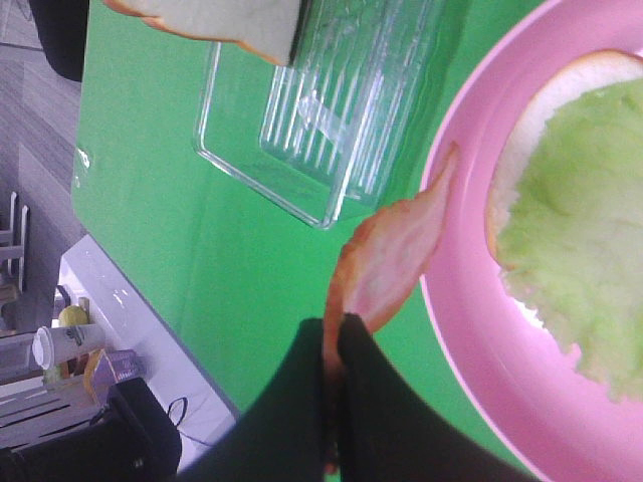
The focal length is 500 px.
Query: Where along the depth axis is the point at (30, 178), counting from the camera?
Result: That's 2634mm.
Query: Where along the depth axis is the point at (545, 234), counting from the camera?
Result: That's 203mm.
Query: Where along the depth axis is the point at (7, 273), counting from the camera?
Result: That's 3033mm.
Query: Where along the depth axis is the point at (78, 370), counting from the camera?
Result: That's 1127mm.
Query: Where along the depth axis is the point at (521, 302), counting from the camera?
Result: That's 213mm.
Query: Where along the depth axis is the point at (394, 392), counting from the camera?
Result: That's 83mm.
